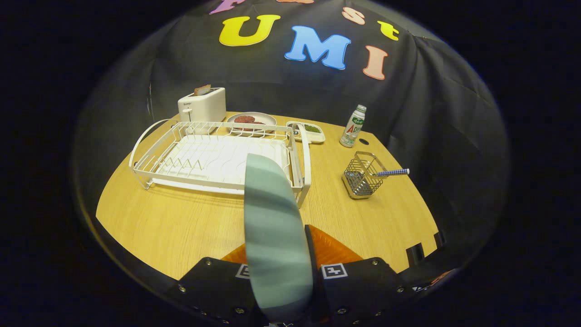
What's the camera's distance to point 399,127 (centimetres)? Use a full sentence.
The distance between the lens and point 399,127 is 81.9 cm.
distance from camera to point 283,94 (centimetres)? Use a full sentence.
The estimated depth of point 283,94 from the camera is 70.4 cm.
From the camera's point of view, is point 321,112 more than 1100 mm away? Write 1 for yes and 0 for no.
0
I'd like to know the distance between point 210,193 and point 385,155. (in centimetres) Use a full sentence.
The distance of point 210,193 from point 385,155 is about 70.5 cm.
